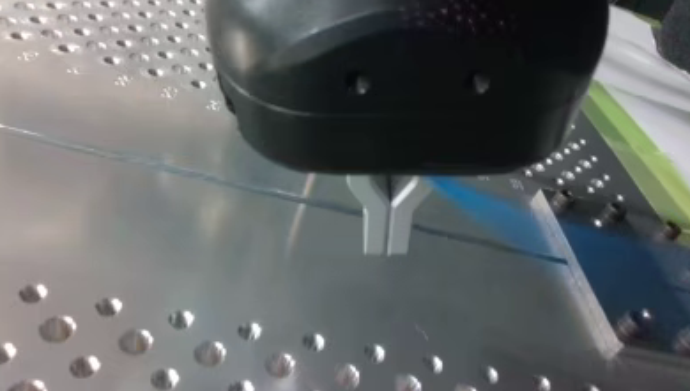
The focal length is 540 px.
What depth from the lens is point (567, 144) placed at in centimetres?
34.8

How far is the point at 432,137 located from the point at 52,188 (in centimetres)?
14.3

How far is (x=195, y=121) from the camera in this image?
23.7 cm

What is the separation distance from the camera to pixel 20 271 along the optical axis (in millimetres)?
152

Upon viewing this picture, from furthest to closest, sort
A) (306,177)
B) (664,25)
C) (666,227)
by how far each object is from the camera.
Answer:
(664,25), (666,227), (306,177)

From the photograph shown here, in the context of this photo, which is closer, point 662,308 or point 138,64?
point 662,308

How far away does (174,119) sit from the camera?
233 mm

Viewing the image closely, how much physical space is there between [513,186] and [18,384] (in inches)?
9.16

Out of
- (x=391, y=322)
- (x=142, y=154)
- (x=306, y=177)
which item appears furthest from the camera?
(x=306, y=177)

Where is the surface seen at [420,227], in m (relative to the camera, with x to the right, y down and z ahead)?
(0.032, 0.014, 0.228)

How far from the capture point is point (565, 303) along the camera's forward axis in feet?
0.717

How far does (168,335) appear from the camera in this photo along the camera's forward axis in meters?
0.150

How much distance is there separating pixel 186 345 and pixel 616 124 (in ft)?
1.211

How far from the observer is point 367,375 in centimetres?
16.0

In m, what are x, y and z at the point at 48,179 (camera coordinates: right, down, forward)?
(-0.100, -0.005, 0.183)

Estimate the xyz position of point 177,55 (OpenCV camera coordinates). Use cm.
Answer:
(-8.5, -7.1, 27.7)

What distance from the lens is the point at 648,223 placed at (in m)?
0.295

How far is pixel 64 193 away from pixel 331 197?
9.9 centimetres

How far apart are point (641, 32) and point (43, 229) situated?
881mm

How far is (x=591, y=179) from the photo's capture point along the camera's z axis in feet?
1.045

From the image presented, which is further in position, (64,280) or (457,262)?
(457,262)

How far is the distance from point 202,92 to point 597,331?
0.201m
